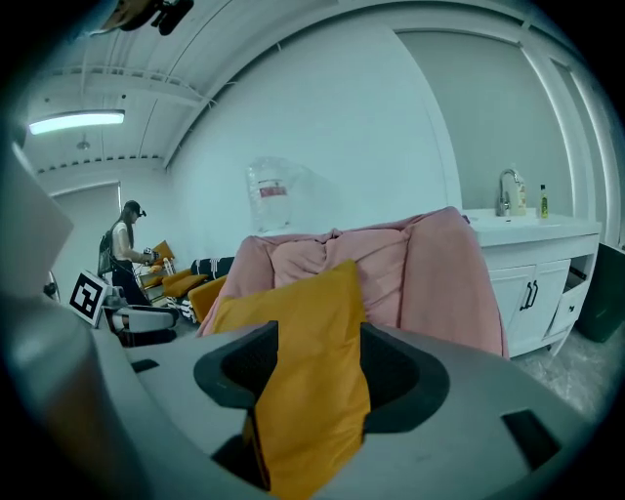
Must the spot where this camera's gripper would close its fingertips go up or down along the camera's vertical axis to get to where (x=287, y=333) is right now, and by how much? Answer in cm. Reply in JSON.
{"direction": "down", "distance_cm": 8.1}

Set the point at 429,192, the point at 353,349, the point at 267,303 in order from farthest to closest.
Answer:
the point at 429,192, the point at 267,303, the point at 353,349

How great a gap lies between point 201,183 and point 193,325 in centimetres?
184.7

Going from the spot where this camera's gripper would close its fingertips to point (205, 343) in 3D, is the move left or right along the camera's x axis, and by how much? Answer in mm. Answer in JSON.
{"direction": "left", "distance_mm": 52}

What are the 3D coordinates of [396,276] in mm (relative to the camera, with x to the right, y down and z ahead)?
(175, 54, 291)

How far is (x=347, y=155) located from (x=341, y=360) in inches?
40.92

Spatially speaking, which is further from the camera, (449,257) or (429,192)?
(429,192)

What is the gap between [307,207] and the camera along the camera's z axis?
3.476 feet

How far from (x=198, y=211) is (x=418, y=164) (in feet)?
8.559

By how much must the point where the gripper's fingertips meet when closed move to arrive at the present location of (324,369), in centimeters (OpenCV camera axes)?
(2.0, 11.7, 7.2)

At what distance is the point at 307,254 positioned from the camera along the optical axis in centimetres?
38.4

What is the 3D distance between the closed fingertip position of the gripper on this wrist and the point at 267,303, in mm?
198

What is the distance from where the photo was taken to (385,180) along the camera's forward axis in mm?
793

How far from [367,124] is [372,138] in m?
0.104

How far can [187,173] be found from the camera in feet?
5.852

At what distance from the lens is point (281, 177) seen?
0.857m

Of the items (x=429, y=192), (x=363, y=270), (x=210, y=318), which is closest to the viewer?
(x=363, y=270)

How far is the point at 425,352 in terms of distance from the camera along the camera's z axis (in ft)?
0.186

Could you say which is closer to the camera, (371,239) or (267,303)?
(267,303)

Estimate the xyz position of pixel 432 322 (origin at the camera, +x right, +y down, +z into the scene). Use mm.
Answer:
(190, 116, 190)

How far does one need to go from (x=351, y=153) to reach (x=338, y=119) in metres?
0.278

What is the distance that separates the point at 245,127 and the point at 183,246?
266.6 centimetres

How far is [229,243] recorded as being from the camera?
5.313 feet

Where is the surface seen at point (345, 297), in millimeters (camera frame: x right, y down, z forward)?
(53, 82, 255)

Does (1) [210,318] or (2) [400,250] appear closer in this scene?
(2) [400,250]

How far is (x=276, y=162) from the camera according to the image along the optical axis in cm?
82.4

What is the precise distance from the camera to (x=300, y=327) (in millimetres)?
225
